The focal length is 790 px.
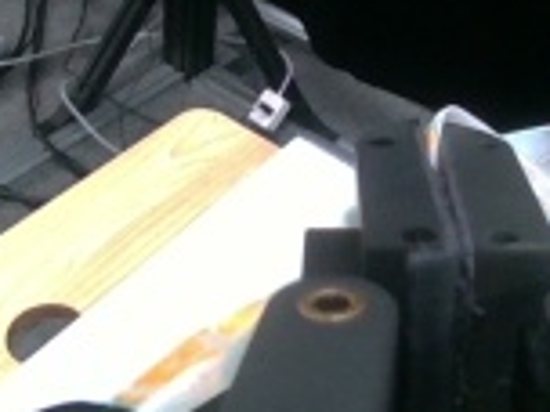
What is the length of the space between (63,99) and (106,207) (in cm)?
110.4

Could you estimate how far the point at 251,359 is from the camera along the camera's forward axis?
0.238 feet

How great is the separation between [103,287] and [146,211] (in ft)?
0.26

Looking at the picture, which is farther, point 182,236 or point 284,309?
point 182,236

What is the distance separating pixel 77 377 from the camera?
1.515ft

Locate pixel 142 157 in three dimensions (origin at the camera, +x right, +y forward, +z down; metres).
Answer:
(-0.101, 0.637, -0.037)

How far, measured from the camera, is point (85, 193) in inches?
23.66

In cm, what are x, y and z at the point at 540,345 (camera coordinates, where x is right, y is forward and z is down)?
(2.7, 7.8, 1.4)

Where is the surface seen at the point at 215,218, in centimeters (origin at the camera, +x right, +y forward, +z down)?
(-4.1, 57.5, 1.0)

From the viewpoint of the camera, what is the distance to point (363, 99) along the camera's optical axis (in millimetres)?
1791

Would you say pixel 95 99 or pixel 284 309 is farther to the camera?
pixel 95 99

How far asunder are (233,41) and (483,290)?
1798 millimetres

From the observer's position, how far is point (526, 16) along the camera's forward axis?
138.3cm

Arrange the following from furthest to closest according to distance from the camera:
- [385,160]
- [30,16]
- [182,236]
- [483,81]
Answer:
1. [30,16]
2. [483,81]
3. [182,236]
4. [385,160]

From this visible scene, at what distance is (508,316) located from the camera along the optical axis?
8.6 cm

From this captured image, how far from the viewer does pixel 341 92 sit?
1.80 meters

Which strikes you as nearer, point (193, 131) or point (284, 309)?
point (284, 309)

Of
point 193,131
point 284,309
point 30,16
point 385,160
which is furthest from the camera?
point 30,16

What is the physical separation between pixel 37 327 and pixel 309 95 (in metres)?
1.34

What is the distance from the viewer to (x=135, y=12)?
1.60 meters

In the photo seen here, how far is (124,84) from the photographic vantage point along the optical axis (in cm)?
172.8

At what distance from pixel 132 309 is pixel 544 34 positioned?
1106 millimetres
